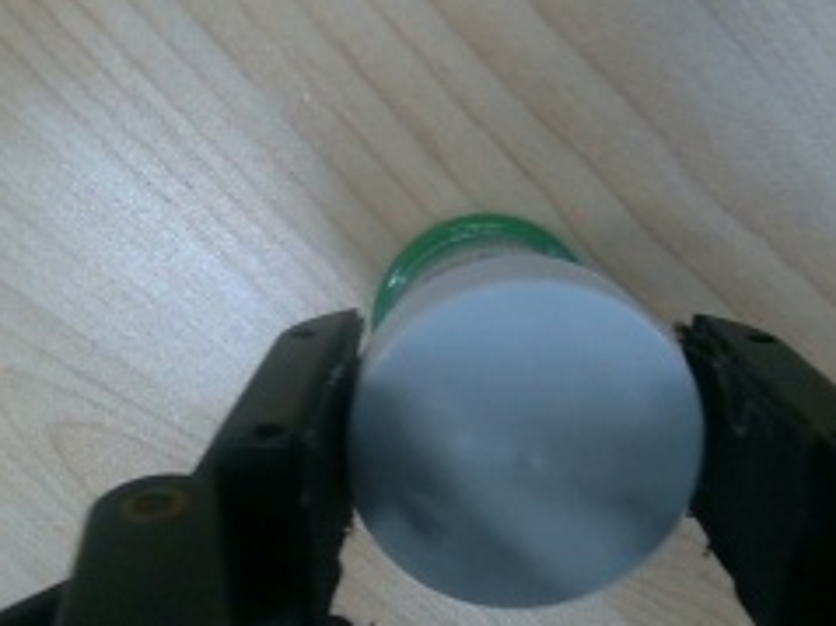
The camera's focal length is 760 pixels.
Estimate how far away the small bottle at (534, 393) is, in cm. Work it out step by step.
Actual size ≈ 4.0 cm
Opposite edges: (400, 562), (618, 289)
Size in pixels = √((618 − 400)² + (562 − 289)²) = 349 px
Depth = focal length × actual size ÷ size in pixels = 760 × 4.0 ÷ 349 = 8.7 cm
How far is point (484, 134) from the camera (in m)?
0.124
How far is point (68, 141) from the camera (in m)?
0.122
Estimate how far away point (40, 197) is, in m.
0.124
